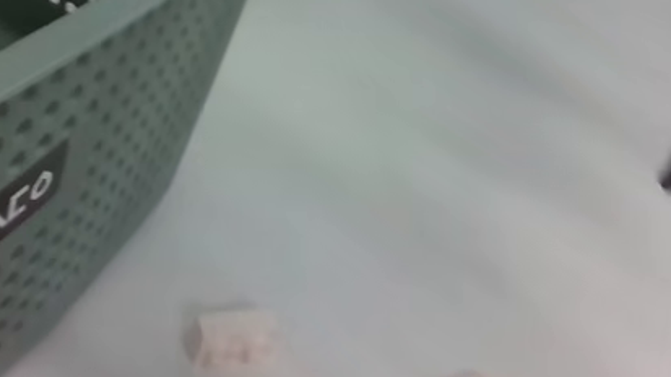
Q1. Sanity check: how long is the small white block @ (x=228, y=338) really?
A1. ~1.3in

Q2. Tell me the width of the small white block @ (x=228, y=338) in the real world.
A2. ~0.9in

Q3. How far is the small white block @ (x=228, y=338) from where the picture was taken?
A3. ~13.8in

